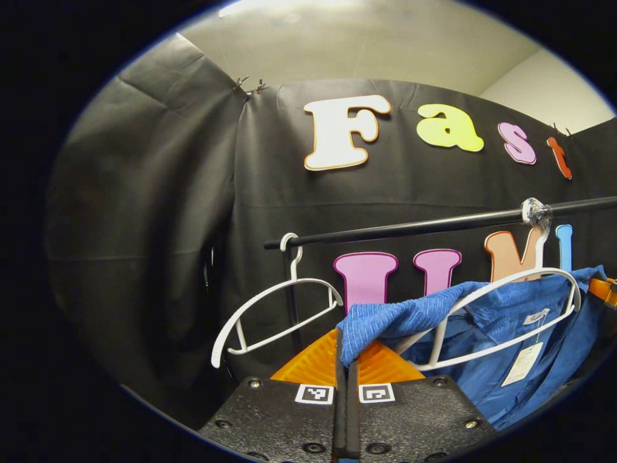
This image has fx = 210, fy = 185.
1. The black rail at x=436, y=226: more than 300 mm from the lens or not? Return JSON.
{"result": false}
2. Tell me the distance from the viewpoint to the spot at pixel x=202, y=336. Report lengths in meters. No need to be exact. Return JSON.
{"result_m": 0.40}
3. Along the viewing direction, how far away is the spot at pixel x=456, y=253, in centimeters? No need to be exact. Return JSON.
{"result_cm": 39}
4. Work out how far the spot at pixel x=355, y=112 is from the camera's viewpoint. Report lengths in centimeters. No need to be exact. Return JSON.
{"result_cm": 51}
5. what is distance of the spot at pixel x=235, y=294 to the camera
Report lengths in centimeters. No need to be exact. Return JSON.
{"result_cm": 48}
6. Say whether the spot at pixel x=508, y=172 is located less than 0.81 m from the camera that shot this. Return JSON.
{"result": true}
